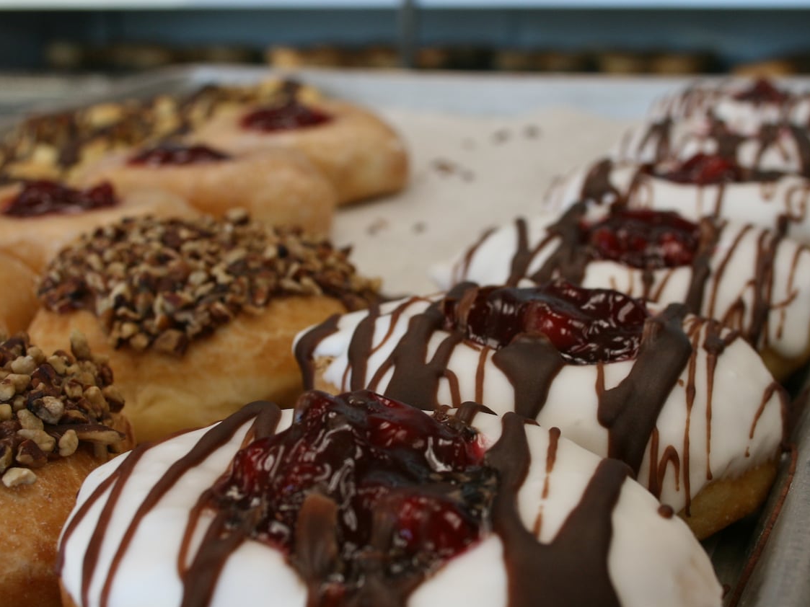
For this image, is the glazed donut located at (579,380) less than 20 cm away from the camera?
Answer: No.
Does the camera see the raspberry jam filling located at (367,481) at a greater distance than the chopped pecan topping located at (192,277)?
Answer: No.
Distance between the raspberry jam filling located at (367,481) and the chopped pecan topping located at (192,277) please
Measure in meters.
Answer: 0.12 m.
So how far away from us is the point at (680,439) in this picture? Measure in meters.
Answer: 0.33 m.
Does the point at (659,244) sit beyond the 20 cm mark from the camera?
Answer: Yes.
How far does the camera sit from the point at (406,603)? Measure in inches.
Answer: 10 in.
